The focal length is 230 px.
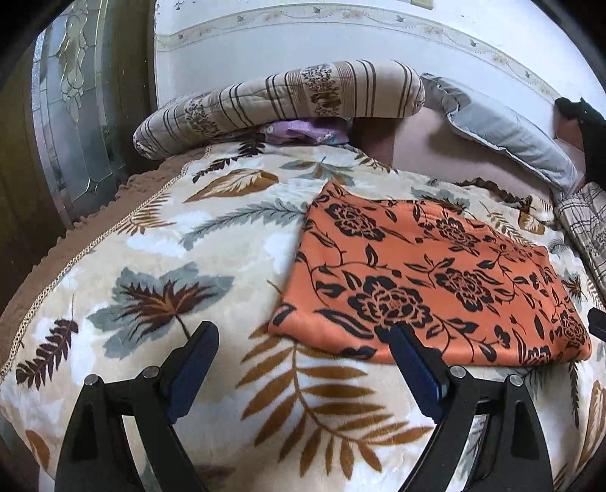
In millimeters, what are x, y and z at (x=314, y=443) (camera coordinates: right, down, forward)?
(8, 123, 121)

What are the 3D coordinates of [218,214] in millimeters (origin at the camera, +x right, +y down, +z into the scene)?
(-128, -70, 336)

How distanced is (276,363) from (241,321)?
0.05 meters

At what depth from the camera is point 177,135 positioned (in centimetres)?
47.4

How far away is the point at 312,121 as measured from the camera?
18.80 inches

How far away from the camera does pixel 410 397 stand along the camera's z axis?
147 millimetres

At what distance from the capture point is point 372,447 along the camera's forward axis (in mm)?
119

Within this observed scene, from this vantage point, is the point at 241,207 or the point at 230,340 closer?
the point at 230,340

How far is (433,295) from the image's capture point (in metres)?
0.20

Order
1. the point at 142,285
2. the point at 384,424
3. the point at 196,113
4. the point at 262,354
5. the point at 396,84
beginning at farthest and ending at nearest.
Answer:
1. the point at 196,113
2. the point at 396,84
3. the point at 142,285
4. the point at 262,354
5. the point at 384,424

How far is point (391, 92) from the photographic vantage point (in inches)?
14.41

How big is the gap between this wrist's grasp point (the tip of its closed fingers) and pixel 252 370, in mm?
69

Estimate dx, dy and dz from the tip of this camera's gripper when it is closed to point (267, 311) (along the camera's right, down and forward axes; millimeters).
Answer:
(-31, 12, 78)

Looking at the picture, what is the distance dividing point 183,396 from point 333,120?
60.3cm

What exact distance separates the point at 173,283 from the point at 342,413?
203 millimetres

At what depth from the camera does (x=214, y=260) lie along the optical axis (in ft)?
0.83

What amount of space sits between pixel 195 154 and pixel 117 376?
551 mm

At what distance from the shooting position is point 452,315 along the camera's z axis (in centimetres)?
17.5

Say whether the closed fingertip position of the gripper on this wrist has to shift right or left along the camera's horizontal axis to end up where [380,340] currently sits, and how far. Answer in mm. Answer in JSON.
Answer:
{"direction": "right", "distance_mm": 62}

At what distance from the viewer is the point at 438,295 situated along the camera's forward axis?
0.20 m

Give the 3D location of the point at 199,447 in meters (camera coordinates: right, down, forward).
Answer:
(-0.069, 0.126, 0.107)

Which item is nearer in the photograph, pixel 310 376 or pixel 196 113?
pixel 310 376

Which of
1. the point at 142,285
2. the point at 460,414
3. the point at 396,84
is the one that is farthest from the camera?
the point at 396,84

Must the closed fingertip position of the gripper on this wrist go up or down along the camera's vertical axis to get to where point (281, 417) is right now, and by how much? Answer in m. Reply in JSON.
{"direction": "down", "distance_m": 0.074}

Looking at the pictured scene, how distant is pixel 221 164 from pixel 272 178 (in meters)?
0.16

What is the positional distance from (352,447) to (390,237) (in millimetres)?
229

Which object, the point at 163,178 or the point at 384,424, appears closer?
the point at 384,424
